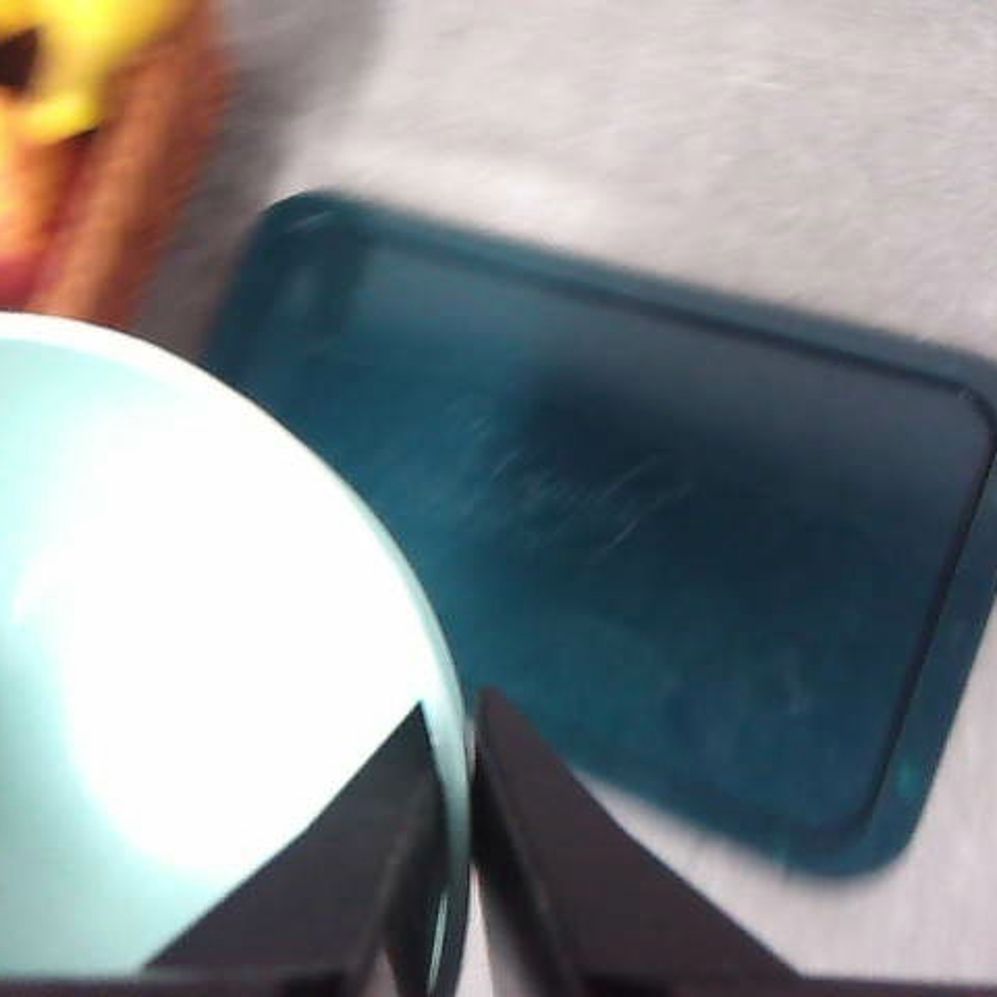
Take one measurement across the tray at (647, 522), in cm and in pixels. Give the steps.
Real size ≈ 24.3 cm
Opposite edges: (256, 400), (978, 644)
Apparent size = √((978 - 256)² + (644 - 400)²) = 762 px
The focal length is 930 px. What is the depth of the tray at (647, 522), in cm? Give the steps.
Distance from the camera = focal length · real size / apparent size = 930 · 24.3 / 762 = 29.7 cm
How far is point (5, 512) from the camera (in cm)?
15.8
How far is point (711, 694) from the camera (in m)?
0.279
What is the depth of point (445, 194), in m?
0.335
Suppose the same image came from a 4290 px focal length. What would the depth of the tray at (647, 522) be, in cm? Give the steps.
Distance from the camera = focal length · real size / apparent size = 4290 · 24.3 / 762 = 136.8 cm
